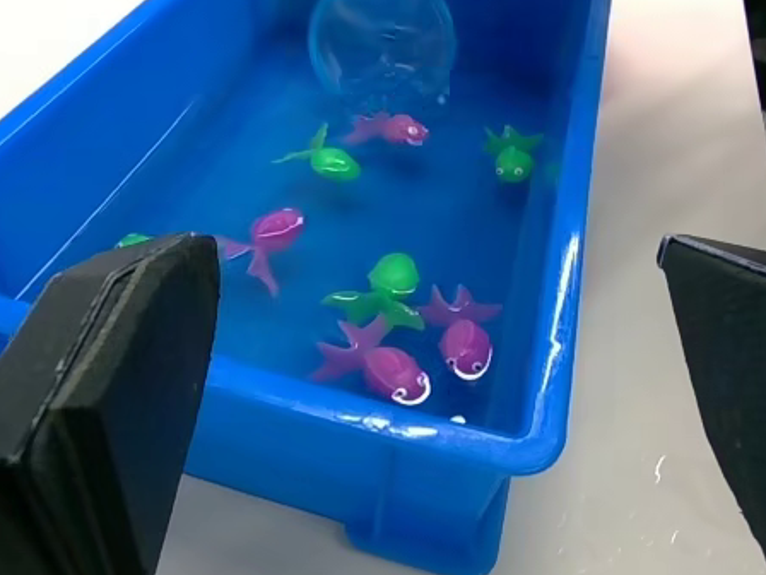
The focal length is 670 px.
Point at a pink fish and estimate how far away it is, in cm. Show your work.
Pixel: (392, 127)
Edges: (353, 128), (428, 130)
Size in the image = √((428 - 353)² + (130 - 128)²) = 75 px
True size ≈ 3.6 cm
Depth = focal length · true size / size in the image = 670 · 3.6 / 75 = 32.2 cm
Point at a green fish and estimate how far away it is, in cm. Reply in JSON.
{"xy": [332, 161], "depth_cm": 29.4}
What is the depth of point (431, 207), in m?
0.29
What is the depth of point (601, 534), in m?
0.21
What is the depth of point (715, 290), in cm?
8.4
